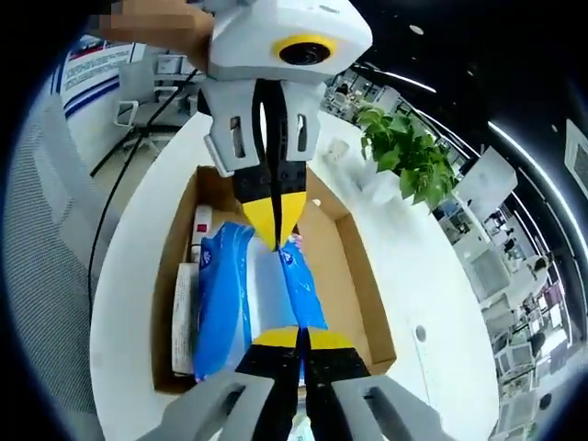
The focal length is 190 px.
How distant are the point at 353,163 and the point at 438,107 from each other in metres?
5.844

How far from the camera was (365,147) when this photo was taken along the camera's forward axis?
2.101ft

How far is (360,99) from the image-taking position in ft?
16.580

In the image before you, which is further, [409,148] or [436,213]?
[436,213]

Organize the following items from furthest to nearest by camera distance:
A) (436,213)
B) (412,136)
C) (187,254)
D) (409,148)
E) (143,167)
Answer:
(436,213), (143,167), (409,148), (412,136), (187,254)

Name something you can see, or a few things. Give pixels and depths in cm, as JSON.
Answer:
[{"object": "potted plant", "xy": [405, 152], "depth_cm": 44.5}]

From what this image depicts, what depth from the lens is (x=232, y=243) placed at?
0.138 metres

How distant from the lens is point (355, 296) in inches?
12.35

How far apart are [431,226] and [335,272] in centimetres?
70.3

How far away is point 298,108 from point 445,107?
626.5 cm

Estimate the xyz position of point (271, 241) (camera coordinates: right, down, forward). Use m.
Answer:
(-0.023, 0.004, 0.143)

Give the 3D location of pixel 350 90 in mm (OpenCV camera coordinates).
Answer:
(1553, -4781, 4919)

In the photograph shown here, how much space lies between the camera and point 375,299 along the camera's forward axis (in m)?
0.295

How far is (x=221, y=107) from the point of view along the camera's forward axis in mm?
86

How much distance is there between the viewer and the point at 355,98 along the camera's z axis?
16.301 ft

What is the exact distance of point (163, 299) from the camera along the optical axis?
142 mm

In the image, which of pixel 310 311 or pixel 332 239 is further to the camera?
pixel 332 239

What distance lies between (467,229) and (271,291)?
441.4cm
